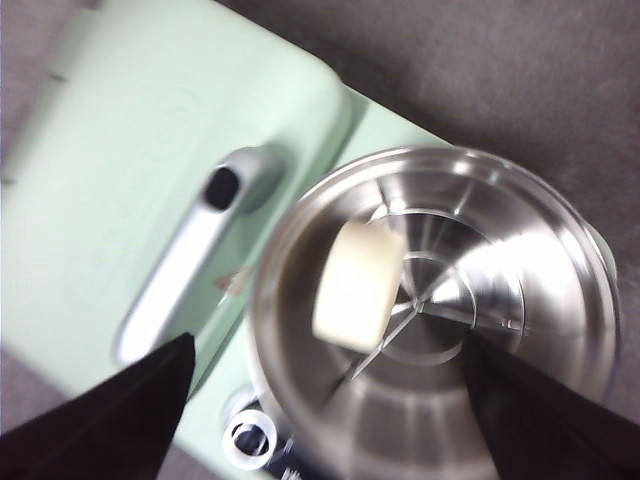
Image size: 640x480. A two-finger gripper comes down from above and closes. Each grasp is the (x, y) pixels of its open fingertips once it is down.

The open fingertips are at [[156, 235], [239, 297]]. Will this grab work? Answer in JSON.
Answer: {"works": true}

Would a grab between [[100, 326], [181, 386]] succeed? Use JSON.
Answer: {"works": false, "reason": "off_balance"}

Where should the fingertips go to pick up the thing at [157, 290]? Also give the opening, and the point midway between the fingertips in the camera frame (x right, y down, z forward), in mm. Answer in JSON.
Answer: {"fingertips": [[167, 220], [241, 294]], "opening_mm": 59, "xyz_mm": [-68, 10, 247]}

